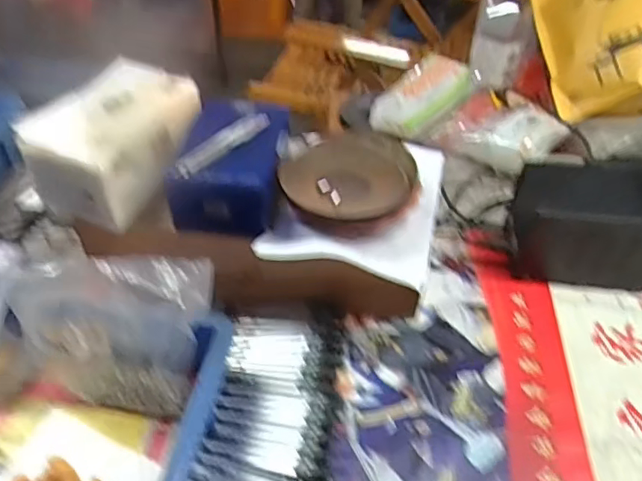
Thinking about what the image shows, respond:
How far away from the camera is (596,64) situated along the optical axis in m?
0.759

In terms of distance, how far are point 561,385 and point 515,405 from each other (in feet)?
0.178

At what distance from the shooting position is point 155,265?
16.96 inches

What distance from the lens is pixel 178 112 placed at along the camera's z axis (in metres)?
0.537

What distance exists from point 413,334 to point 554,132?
348 millimetres

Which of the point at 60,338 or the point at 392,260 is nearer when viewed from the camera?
the point at 60,338

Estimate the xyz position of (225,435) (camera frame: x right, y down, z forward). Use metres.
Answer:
(-0.081, 0.165, 0.474)

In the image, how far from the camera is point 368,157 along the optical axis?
1.771ft

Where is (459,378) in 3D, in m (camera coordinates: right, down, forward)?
(0.129, 0.129, 0.525)

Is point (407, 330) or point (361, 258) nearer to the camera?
point (361, 258)

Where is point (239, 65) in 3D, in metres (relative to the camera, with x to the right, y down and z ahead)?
(-0.368, -0.790, 2.535)

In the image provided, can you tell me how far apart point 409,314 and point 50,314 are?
333 mm

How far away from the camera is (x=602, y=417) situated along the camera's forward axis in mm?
500

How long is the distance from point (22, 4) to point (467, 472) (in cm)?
150.9

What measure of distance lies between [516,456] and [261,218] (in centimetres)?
29.9

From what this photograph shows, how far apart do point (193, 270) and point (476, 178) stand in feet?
1.412

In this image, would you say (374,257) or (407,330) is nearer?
(374,257)

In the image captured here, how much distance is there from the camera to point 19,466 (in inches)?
17.46

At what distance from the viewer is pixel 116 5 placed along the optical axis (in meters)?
1.457

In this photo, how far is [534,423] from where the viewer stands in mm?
497

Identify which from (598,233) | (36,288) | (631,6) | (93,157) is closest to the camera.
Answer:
(36,288)

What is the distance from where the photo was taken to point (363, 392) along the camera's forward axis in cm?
51.5

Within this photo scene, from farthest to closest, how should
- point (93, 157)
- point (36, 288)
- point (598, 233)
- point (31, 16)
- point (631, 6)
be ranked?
point (31, 16)
point (631, 6)
point (598, 233)
point (93, 157)
point (36, 288)
